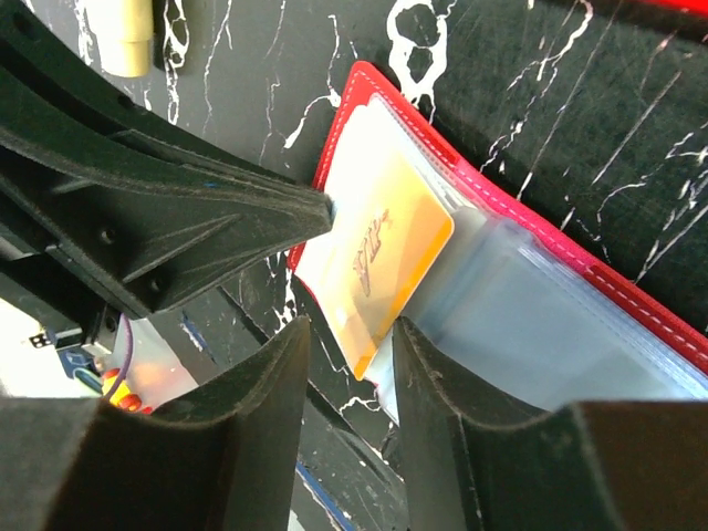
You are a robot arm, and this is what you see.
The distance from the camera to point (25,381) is 2.248 m.
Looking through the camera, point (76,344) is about 0.152 m away.
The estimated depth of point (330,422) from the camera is 0.249 m.
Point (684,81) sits 0.092 m from the camera.
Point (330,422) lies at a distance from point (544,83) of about 0.203 m.
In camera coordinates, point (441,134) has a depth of 0.137 m.
